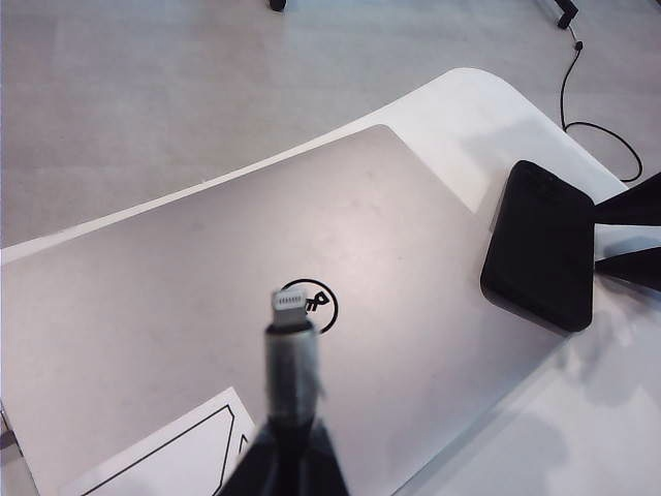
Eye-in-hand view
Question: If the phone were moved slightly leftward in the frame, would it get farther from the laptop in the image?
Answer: no

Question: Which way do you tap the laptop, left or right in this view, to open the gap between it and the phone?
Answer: left

